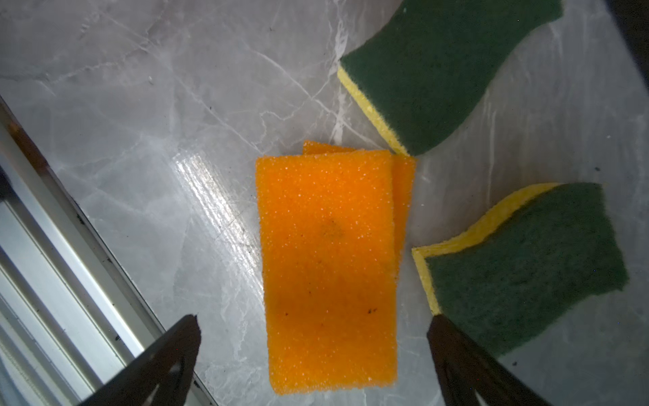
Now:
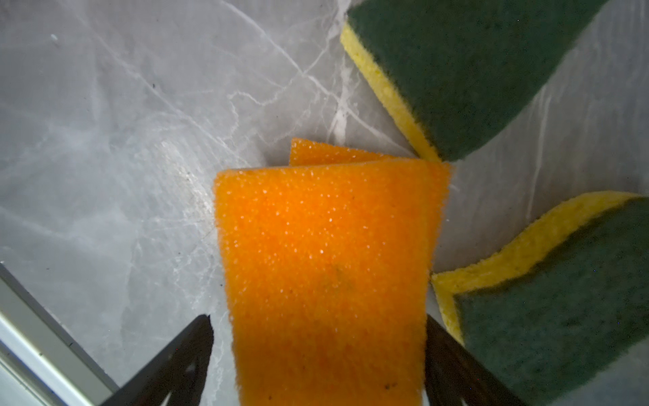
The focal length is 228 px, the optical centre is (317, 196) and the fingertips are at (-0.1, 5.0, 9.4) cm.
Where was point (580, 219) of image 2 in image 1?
[522, 201]
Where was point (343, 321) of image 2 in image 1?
[336, 258]
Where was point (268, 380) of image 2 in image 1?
[285, 301]
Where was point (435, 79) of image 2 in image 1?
[398, 99]
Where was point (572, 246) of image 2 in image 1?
[513, 219]
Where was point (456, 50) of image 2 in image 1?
[411, 80]
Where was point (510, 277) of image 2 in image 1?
[470, 245]
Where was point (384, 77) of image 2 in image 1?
[366, 99]
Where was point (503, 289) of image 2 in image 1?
[461, 252]
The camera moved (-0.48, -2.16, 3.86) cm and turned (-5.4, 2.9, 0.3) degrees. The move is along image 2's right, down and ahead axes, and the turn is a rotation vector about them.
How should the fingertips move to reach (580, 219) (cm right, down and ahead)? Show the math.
In image 1: (522, 201)
Lens distortion: small
With the camera's turn undone = (522, 201) rotated by (5.4, -2.9, -0.3) degrees = (502, 179)
Shift in x = 502 − 580 = -78 px
Pixels from centre = 502 − 317 = 185 px
Depth = (focal length × move right − pixels from centre × move ahead) ÷ shift = (228 × (-0.48) − 185 × 3.86) ÷ (-78) = (-109.44 − 714.1) ÷ (-78) = -823.54 ÷ (-78) = 10.6 cm
Right of the camera = (x − centre x) × depth ÷ focal length = (580 − 317) × 10.6 ÷ 228 = 12.2 cm
Down from the camera = (y − centre y) × depth ÷ focal length = (219 − 196) × 10.6 ÷ 228 = 1.1 cm
From the fingertips = (right, down, depth) − fingertips = (12.2, 1.1, 10.6) − (-0.1, 5.0, 9.4) = (12.3, -3.9, 1.2) cm
If I closed now, would that point be between the fingertips? no
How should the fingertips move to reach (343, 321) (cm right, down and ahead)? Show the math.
In image 1: (336, 258)
Lens distortion: small
With the camera's turn undone = (336, 258) rotated by (5.4, -2.9, -0.3) degrees = (324, 235)
Shift in y = 235 − 321 = -86 px
Pixels from centre = 235 − 196 = 39 px
Depth = (focal length × move down − pixels from centre × move ahead) ÷ shift = (228 × (-2.16) − 39 × 3.86) ÷ (-86) = (-492.48 − 150.54) ÷ (-86) = -643.02 ÷ (-86) = 7.5 cm
Right of the camera ≈ 0.9 cm
Down from the camera ≈ 3.8 cm
From the fingertips = (right, down, depth) − fingertips = (0.9, 3.8, 7.5) − (-0.1, 5.0, 9.4) = (1.0, -1.2, -1.9) cm
If I closed now, would that point be between the fingertips? no
